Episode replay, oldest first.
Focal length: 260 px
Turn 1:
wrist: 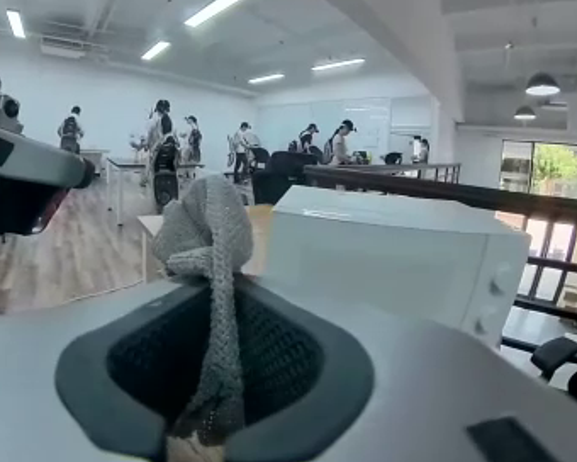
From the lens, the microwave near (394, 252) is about forty-three centimetres away.
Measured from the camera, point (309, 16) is three hundred sixty-eight centimetres away.
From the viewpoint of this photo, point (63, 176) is fourteen centimetres away.
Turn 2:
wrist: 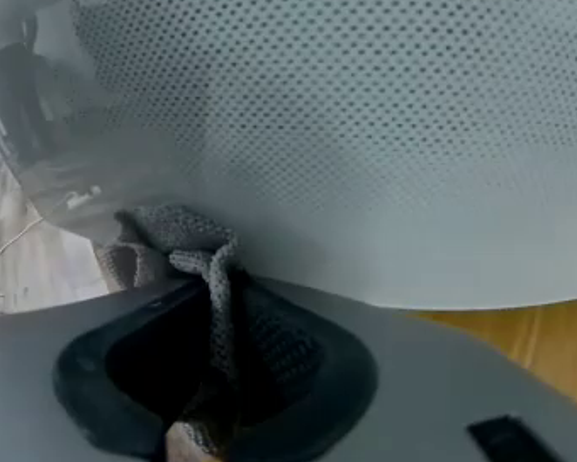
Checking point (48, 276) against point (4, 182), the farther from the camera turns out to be point (4, 182).
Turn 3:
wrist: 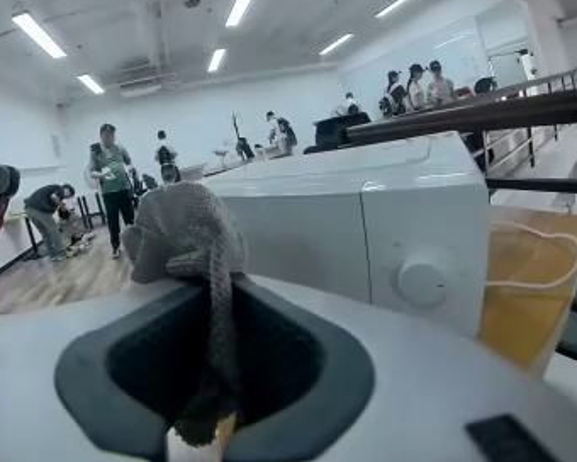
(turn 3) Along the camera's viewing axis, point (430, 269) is twenty-two centimetres out.
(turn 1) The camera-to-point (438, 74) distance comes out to three hundred twenty-one centimetres.
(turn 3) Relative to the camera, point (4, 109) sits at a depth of two hundred thirty-six centimetres.
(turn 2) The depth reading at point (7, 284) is eighty-eight centimetres.
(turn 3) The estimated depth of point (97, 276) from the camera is two hundred forty-nine centimetres.
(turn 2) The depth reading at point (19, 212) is one hundred eighteen centimetres.
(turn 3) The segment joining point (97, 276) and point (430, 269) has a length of three hundred twenty-two centimetres.
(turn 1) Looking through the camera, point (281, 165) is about one hundred fifty-nine centimetres away.
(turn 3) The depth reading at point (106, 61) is three hundred fifty-three centimetres.
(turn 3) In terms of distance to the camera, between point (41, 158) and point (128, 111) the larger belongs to point (128, 111).
